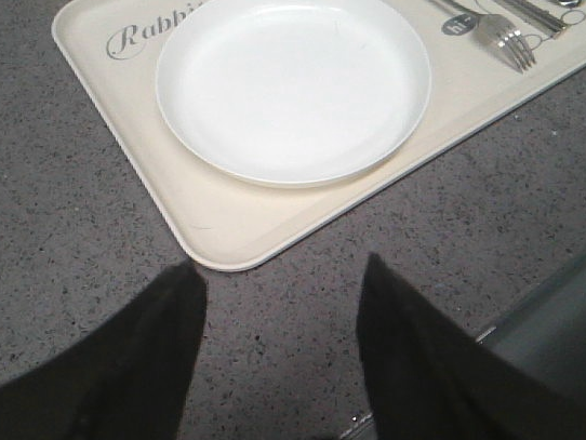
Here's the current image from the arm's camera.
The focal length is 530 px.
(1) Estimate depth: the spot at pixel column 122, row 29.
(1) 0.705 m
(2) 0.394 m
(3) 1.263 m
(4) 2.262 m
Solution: (2)
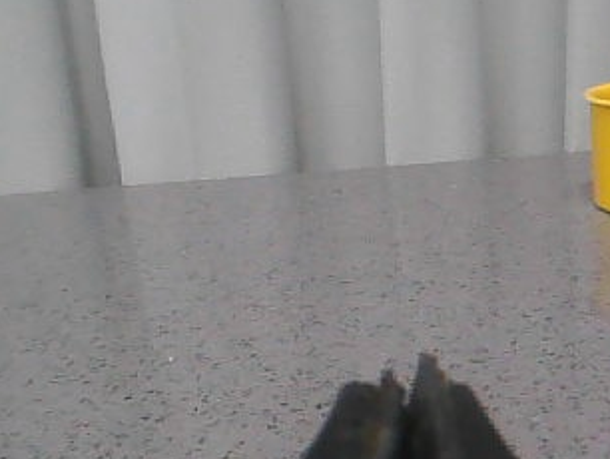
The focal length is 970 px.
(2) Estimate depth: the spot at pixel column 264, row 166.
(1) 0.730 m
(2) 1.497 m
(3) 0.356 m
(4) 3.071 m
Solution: (1)
